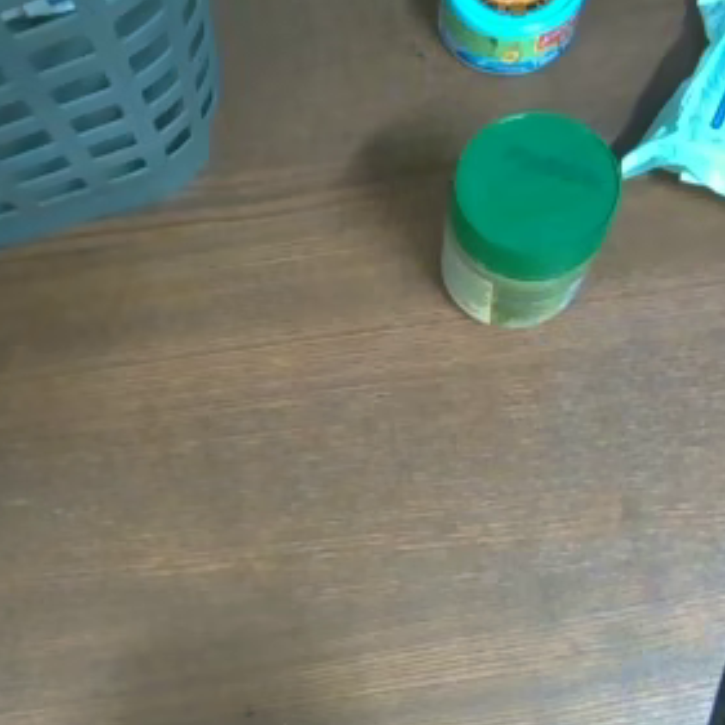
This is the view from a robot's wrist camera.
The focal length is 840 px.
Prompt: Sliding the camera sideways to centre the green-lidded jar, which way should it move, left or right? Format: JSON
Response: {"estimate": "right"}

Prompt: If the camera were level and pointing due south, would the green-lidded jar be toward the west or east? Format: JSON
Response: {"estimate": "west"}

